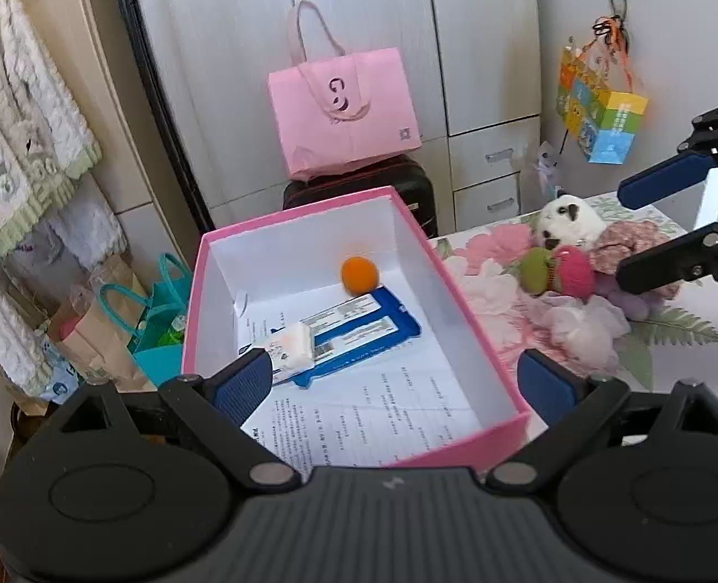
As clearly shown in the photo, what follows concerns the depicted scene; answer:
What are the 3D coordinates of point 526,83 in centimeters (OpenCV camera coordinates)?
(50.0, -62.2, 106.2)

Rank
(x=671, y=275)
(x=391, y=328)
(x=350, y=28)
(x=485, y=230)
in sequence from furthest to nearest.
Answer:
(x=350, y=28), (x=485, y=230), (x=391, y=328), (x=671, y=275)

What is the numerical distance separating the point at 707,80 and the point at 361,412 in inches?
33.13

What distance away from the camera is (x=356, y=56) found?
84.1cm

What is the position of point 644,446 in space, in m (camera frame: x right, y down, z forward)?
(0.052, 0.031, 0.060)

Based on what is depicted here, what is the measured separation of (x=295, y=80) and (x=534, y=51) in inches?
28.34

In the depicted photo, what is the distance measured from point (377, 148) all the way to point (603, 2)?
2.249 feet

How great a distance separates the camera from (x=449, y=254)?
489 millimetres

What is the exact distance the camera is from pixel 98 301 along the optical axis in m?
0.913

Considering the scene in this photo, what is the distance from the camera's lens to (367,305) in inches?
16.55

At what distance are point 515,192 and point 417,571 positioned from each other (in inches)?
55.63

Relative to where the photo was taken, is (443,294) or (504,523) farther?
(443,294)

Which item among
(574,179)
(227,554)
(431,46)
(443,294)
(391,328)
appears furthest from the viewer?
(574,179)

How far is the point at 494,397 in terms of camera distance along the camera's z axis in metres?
0.256

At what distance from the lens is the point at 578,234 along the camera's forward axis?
0.397 m

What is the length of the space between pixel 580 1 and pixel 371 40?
22.44 inches

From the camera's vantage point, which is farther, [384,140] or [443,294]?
[384,140]

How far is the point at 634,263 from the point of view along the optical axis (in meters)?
0.142

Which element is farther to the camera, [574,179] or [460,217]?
[460,217]

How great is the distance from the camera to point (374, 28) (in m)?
0.869

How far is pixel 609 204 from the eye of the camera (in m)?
0.511

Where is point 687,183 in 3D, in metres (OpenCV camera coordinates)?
(0.164, -0.051, 0.155)

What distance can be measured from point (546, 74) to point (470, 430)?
45.57 inches
